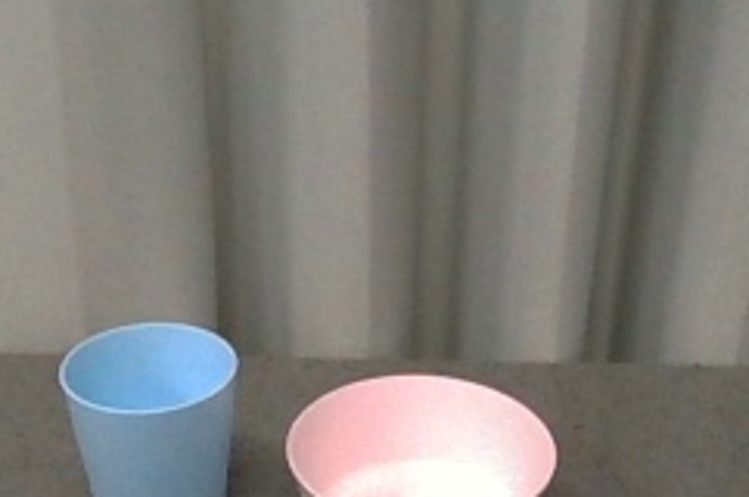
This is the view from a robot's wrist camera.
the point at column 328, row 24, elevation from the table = 18.8 centimeters
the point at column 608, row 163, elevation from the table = 10.9 centimeters
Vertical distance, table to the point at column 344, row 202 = 9.2 centimeters
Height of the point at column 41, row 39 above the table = 18.5 centimeters
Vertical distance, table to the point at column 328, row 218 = 8.2 centimeters
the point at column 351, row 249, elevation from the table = 6.4 centimeters
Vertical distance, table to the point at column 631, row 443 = 0.0 centimeters
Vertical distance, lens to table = 34.3 centimeters
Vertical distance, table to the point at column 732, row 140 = 12.7 centimeters
